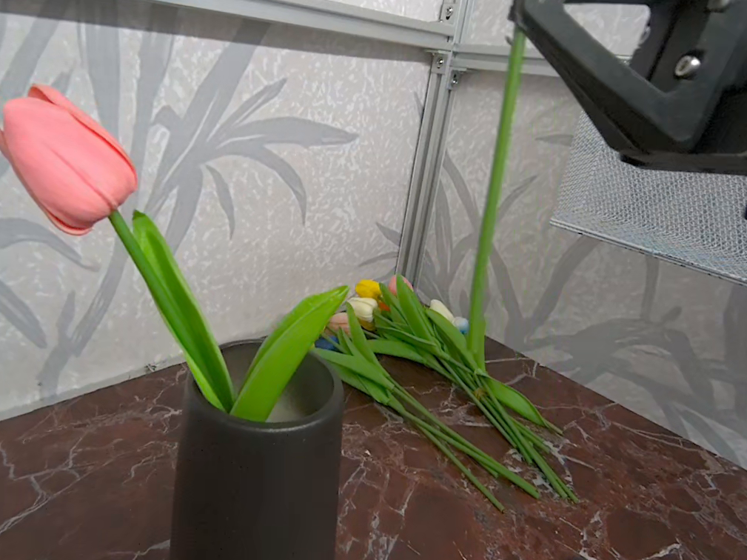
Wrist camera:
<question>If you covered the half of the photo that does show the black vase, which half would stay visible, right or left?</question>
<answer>Right.</answer>
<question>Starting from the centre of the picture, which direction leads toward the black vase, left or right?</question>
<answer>Left.</answer>
